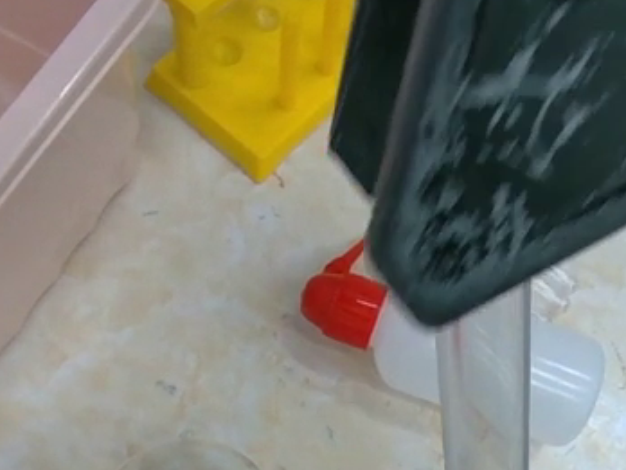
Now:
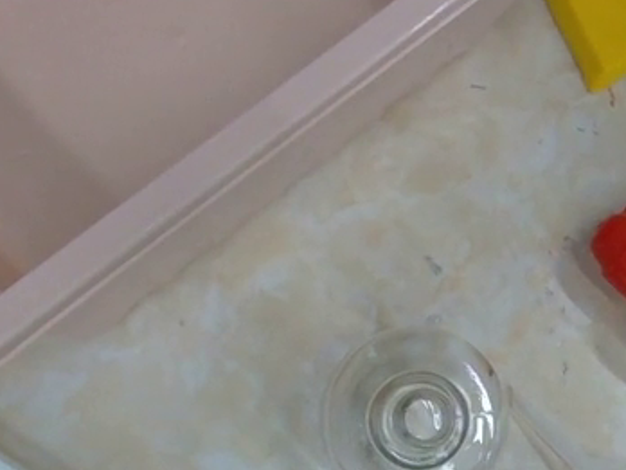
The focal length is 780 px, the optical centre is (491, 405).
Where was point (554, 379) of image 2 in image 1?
[324, 445]
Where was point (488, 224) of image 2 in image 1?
[205, 330]
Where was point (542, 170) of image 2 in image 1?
[239, 265]
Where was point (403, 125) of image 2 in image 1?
[89, 271]
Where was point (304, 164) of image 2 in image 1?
out of view
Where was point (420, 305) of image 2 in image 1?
[167, 428]
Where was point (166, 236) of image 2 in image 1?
out of view
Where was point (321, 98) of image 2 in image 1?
out of view
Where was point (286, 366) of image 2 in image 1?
out of view
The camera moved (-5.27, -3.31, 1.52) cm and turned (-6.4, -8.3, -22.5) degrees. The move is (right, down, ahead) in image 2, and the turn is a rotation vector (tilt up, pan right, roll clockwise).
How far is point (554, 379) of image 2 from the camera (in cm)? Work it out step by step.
In image 1: (324, 445)
Lens distortion: small
With the camera's turn undone = (324, 445) rotated by (6.4, 8.3, 22.5) degrees = (450, 316)
Disparity in x = 450 - 554 = -104 px
Pixels from centre = 450 - 491 = -41 px
Depth = (focal length × move right - pixels from centre × move ahead) / disparity = (780 × (-5.27) - (-41) × 1.52) / (-104) = (-4110.6 - (-62.32)) / (-104) = -4048.28 / (-104) = 38.9 cm
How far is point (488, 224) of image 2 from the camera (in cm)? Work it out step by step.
In image 1: (205, 330)
Lens distortion: small
With the camera's turn undone = (205, 330) rotated by (6.4, 8.3, 22.5) degrees = (385, 166)
Disparity in x = 385 - 488 = -103 px
Pixels from centre = 385 - 491 = -106 px
Depth = (focal length × move right - pixels from centre × move ahead) / disparity = (780 × (-5.27) - (-106) × 1.52) / (-103) = (-4110.6 - (-161.12)) / (-103) = -3949.48 / (-103) = 38.3 cm
